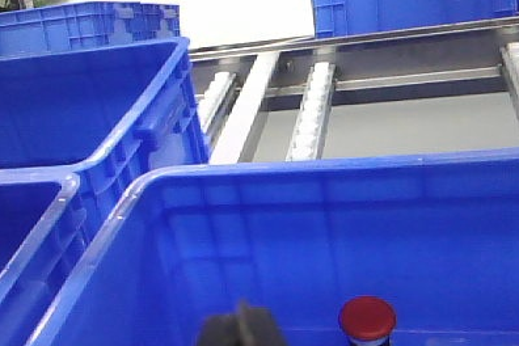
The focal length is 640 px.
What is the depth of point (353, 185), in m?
0.453
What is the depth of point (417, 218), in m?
0.456
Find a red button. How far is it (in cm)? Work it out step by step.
Location: (367, 316)
Opposite edges: (340, 318), (395, 318)
Size in the image = 395 - 340 = 55 px
Actual size ≈ 3.7 cm
Distance = focal length * actual size / size in the image = 640 * 3.7 / 55 = 43.1 cm
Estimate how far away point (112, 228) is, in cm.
44.1
